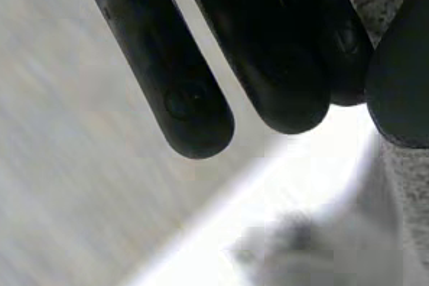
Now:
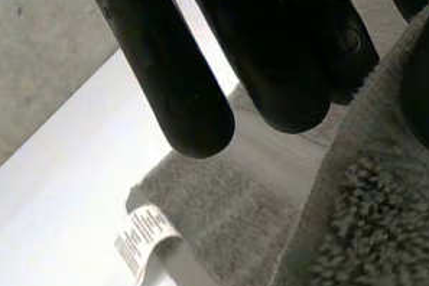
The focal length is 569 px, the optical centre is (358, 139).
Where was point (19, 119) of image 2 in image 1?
[197, 193]
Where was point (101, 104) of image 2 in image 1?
[279, 189]
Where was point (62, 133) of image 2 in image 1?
[237, 216]
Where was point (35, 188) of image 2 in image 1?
[207, 277]
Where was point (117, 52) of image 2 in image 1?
hidden
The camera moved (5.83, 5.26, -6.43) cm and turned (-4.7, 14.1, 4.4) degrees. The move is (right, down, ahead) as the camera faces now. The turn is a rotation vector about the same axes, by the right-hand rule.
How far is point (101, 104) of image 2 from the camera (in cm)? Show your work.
Match in image 1: (279, 189)
Lens distortion: small
With the camera's turn undone = (279, 189) rotated by (4.7, -14.1, -4.4) degrees = (131, 156)
Parallax in y = 156 - 104 = 52 px
Pixels from centre = 156 - 139 = 17 px
Depth = (focal length · move down - pixels from centre · move ahead) / parallax = (569 · 5.26 - 17 · (-6.43)) / 52 = (2992.94 - (-109.31)) / 52 = 3102.25 / 52 = 59.7 cm
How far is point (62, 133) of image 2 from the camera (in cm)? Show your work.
Match in image 1: (237, 216)
Lens distortion: small
With the camera's turn undone = (237, 216) rotated by (4.7, -14.1, -4.4) degrees = (86, 189)
Parallax in y = 189 - 133 = 56 px
Pixels from centre = 189 - 139 = 50 px
Depth = (focal length · move down - pixels from centre · move ahead) / parallax = (569 · 5.26 - 50 · (-6.43)) / 56 = (2992.94 - (-321.5)) / 56 = 3314.44 / 56 = 59.2 cm
